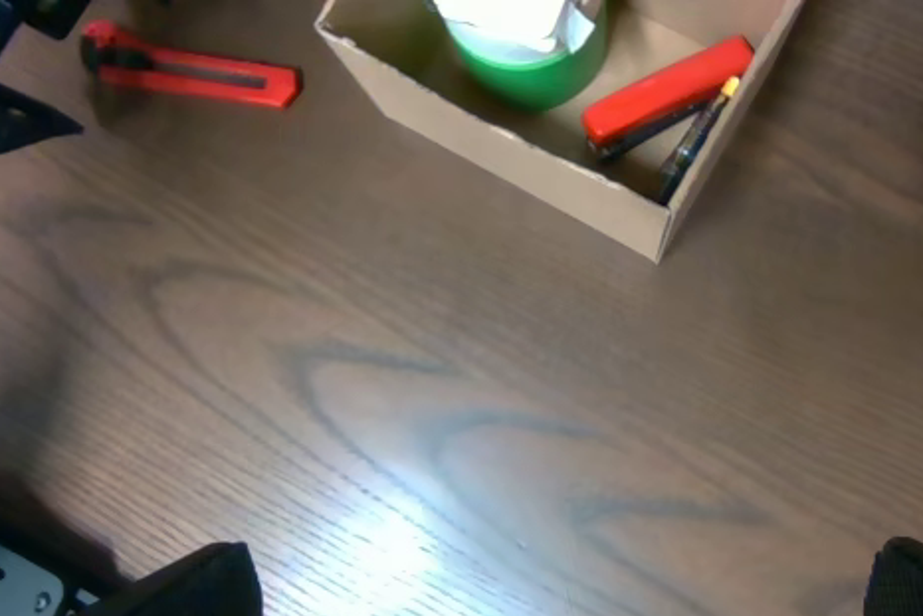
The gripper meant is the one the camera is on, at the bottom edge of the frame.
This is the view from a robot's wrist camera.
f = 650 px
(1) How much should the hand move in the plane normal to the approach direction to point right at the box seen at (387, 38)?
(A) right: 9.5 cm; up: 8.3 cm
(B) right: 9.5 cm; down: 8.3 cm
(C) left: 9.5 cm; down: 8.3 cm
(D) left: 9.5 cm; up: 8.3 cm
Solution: D
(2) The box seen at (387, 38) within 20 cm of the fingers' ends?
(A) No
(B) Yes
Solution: A
